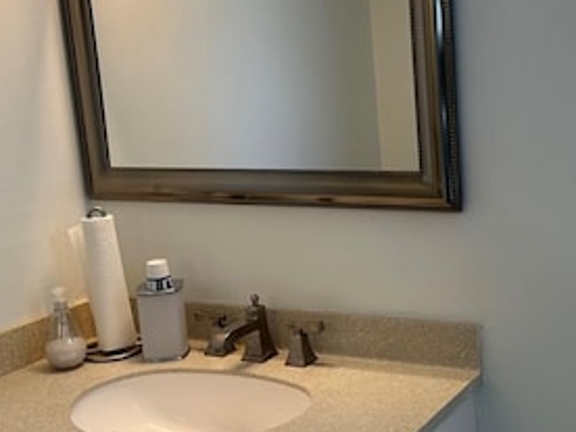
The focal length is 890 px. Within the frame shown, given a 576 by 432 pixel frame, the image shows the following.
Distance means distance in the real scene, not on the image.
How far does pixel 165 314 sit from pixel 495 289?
685 millimetres

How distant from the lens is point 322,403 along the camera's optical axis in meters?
1.60

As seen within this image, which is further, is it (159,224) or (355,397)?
(159,224)

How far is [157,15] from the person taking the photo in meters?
1.90

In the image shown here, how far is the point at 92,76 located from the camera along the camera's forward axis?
78.9 inches

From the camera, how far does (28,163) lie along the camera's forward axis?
197 centimetres

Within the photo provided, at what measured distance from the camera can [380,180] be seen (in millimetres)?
1688

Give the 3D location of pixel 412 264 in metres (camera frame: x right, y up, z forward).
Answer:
(0.24, -0.09, 1.71)

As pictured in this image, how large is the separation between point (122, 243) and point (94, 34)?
0.47 metres

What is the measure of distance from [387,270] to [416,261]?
7 cm

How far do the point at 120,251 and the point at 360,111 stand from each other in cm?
69

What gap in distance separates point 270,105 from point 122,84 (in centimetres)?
37

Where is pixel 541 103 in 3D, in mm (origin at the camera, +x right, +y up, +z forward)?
(441, 196, 1507)

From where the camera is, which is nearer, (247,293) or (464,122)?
(464,122)

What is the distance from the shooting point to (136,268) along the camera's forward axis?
2.09m

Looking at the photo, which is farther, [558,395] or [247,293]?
[247,293]

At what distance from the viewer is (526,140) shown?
5.03ft

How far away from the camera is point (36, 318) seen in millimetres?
1998

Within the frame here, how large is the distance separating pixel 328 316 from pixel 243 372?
0.20m

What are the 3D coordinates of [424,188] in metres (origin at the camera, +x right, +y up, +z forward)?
(0.25, 0.05, 1.64)

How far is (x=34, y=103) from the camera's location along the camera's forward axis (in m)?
1.98
